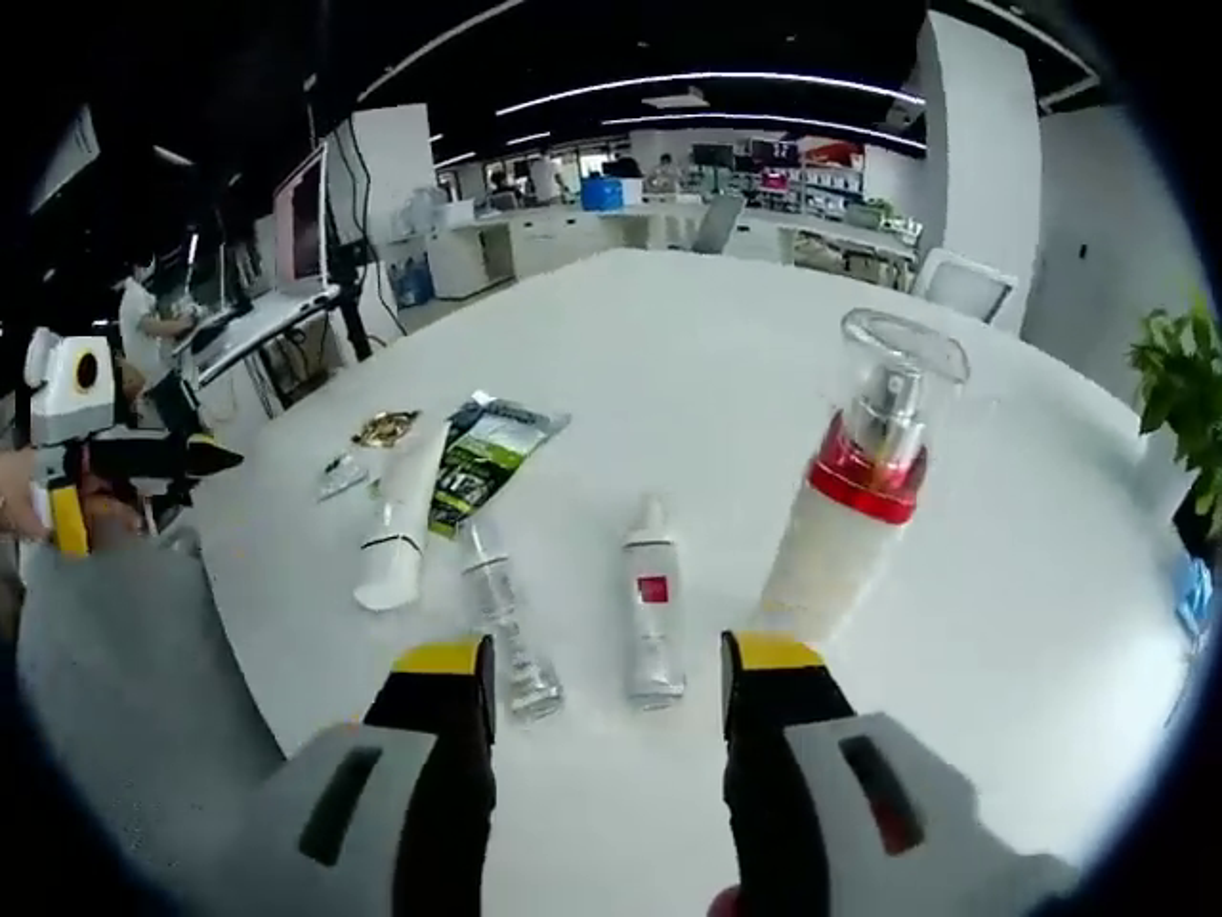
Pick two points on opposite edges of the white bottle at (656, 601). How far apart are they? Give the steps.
Actual size ~ 2.4 cm
Edge pixels: (629, 602), (681, 601)
Apparent size = sqrt((681 - 629)**2 + (602 - 601)**2) = 52 px
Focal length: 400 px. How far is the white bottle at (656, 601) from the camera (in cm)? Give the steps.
Distance = focal length * actual size / apparent size = 400 * 2.4 / 52 = 18.5 cm
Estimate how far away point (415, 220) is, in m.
3.07
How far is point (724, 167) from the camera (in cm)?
403.4
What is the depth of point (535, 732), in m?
0.15
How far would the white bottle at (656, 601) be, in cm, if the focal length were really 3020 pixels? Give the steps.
Distance = focal length * actual size / apparent size = 3020 * 2.4 / 52 = 139.4 cm
